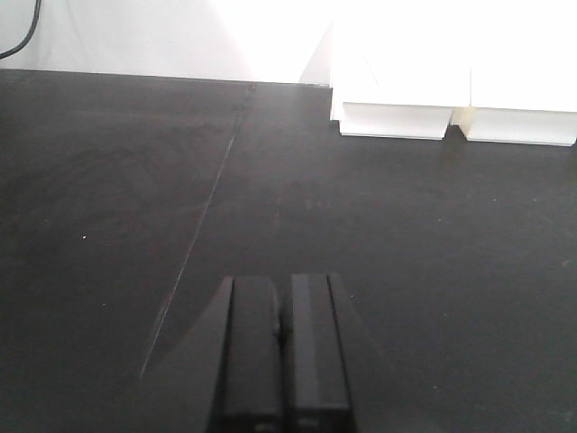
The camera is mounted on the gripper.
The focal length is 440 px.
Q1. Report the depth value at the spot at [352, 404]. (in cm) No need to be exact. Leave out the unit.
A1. 7

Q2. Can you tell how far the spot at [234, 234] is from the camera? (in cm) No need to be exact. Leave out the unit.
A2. 39

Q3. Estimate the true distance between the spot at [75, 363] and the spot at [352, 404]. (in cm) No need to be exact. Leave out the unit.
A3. 26

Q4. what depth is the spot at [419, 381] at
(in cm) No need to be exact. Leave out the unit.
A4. 27

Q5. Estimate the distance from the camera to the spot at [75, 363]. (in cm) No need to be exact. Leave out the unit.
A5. 28

